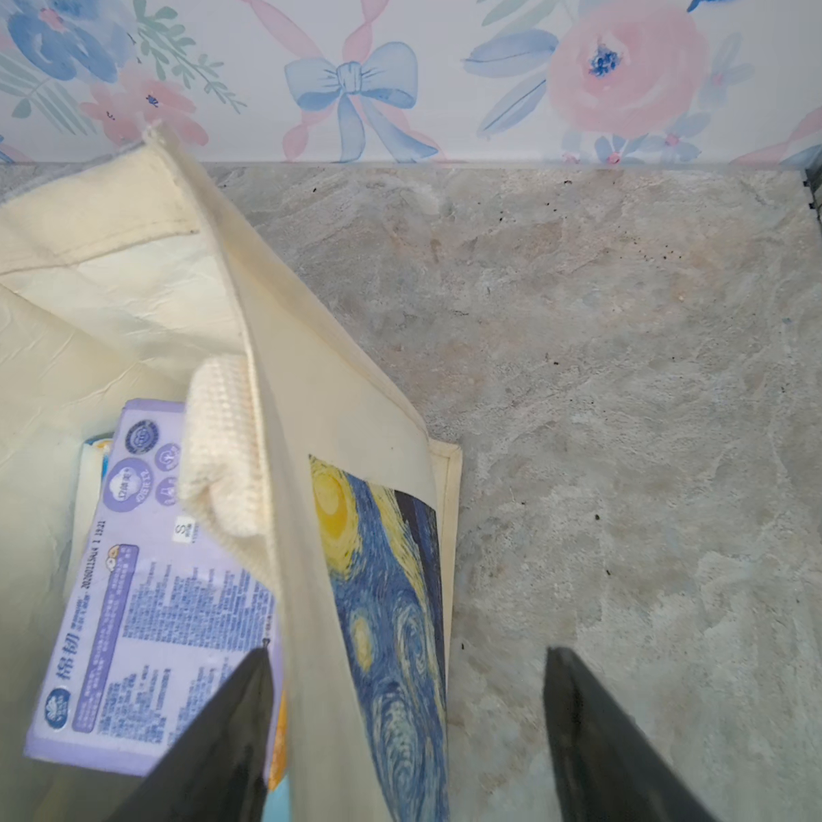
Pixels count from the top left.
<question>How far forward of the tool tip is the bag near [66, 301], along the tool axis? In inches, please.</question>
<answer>Approx. 6.1 in.</answer>
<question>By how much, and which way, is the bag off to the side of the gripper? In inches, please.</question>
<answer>Left by 6.7 in.</answer>
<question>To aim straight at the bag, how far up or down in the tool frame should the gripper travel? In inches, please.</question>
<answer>Up by 1.3 in.</answer>
